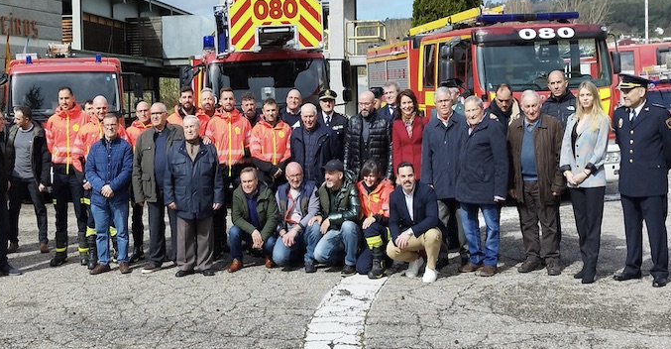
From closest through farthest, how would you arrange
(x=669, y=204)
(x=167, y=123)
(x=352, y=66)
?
(x=167, y=123), (x=669, y=204), (x=352, y=66)

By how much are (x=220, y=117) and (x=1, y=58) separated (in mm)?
15346

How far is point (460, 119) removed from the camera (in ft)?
30.1

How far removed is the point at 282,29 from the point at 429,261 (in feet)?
20.8

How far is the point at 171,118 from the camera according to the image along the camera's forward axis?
10927 mm

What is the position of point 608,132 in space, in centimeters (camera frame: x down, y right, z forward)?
(-40, 257, 849)

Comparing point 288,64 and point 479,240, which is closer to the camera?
point 479,240

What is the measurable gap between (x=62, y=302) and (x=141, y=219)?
7.45 feet

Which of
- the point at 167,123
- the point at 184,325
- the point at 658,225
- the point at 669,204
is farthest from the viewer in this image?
the point at 669,204

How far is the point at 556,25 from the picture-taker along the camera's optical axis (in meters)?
13.9

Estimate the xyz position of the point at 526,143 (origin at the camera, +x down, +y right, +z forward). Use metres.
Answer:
(-0.31, 1.88, 8.79)

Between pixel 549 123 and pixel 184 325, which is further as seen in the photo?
pixel 549 123

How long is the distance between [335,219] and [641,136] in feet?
9.75

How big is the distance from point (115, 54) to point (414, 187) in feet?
91.2

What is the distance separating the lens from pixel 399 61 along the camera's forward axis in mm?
16830

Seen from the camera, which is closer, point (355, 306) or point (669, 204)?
point (355, 306)

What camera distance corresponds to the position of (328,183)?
8982 millimetres

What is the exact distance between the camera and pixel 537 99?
342 inches

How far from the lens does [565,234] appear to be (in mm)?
10868

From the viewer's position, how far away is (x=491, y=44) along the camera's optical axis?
44.4 ft

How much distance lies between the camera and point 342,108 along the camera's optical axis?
669 inches

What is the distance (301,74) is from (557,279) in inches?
266

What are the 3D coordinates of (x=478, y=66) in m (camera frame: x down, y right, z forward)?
(-1.64, 2.16, 13.49)
